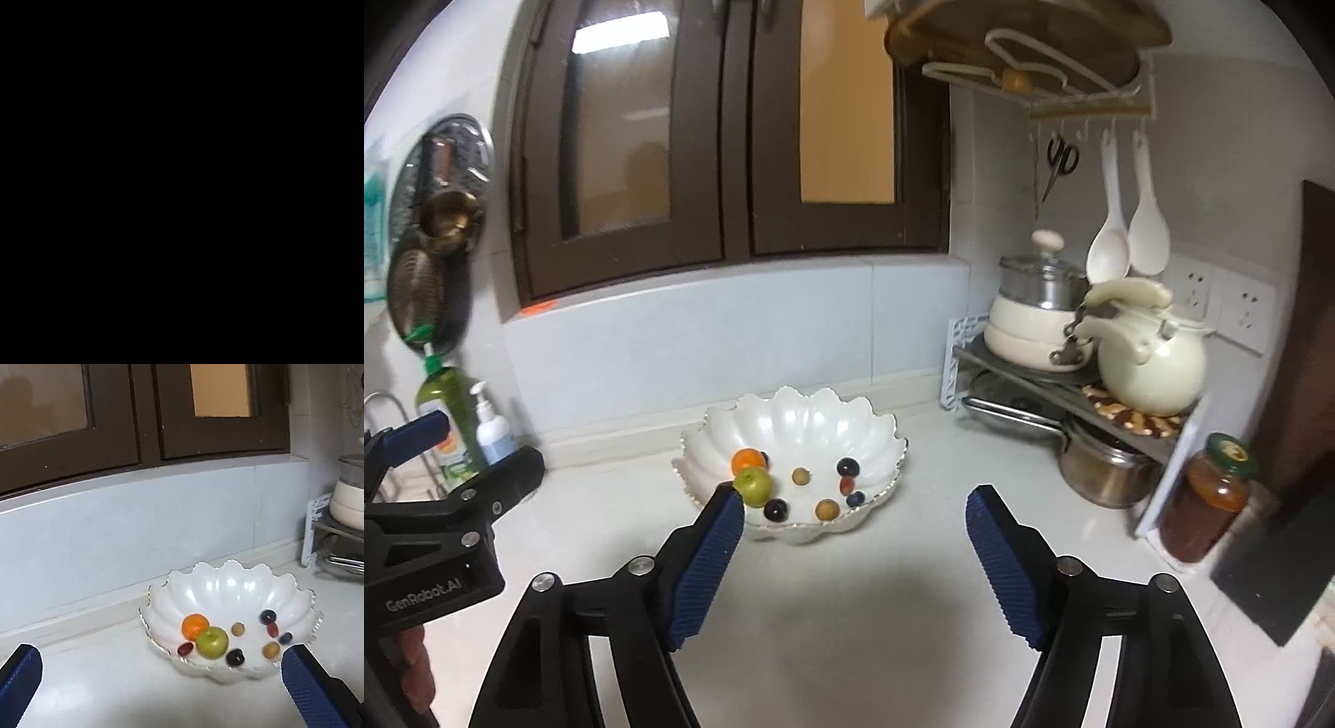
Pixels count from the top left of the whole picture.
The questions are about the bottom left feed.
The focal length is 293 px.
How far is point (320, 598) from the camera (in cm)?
53.7
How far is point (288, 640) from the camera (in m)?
0.414
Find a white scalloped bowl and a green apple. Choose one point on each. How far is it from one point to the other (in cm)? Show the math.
White scalloped bowl: pixel (301, 604), depth ≈ 44.7 cm
Green apple: pixel (211, 642), depth ≈ 40.0 cm
Difference in the image plane ≈ 16.8 cm
Depth difference = 44.7 - 40.0 = 4.7 cm
Total distance = sqrt(difference in the image plane^2 + depth difference^2) = sqrt(16.8^2 + 4.7^2) = 17.4 cm
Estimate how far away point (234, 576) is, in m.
0.552
